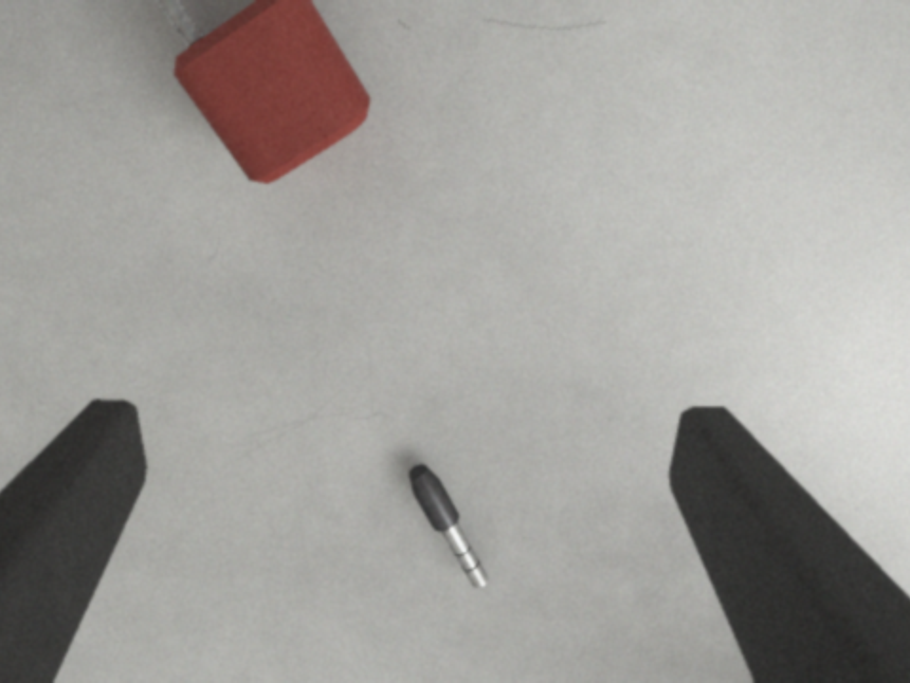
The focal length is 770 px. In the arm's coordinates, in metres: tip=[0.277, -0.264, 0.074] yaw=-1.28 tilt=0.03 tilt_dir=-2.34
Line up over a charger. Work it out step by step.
Charger: pixel (270, 84)
Where the gripper would land: (404, 240)
Error right in the picture ≈ -0.029 m
Error up in the picture ≈ 0.045 m
Picture right, in the arm's axes = (cos(yaw), sin(yaw)) = (cos(-1.28), sin(-1.28)) = (0.287, -0.958)
Picture up, in the arm's axes = (-sin(yaw), cos(yaw)) = (0.958, 0.287)
Move = error right · picture right + error up · picture up = -0.029 · (0.287, -0.958) + 0.045 · (0.958, 0.287) = (0.035, 0.041) m
New position = tip + move = (0.277, -0.264) + (0.035, 0.041) = (0.312, -0.223) m
Distance to move = √(0.035² + 0.041²) = 0.054 m
Lined up before the move (within 0.02 m)? 0.054 ≥ 0.02, so no
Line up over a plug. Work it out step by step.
Plug: pixel (446, 520)
Where the gripper would land: (404, 240)
Error right in the picture ≈ 0.015 m
Error up in the picture ≈ -0.090 m
Picture right, in the arm's axes = (cos(yaw), sin(yaw)) = (cos(-1.28), sin(-1.28)) = (0.287, -0.958)
Picture up, in the arm's axes = (-sin(yaw), cos(yaw)) = (0.958, 0.287)
Move = error right · picture right + error up · picture up = 0.015 · (0.287, -0.958) + (-0.090) · (0.958, 0.287) = (-0.082, -0.040) m
New position = tip + move = (0.277, -0.264) + (-0.082, -0.040) = (0.195, -0.304) m
Distance to move = √((-0.082)² + (-0.040)²) = 0.091 m
Lined up before the move (within 0.02 m)? 0.091 ≥ 0.02, so no
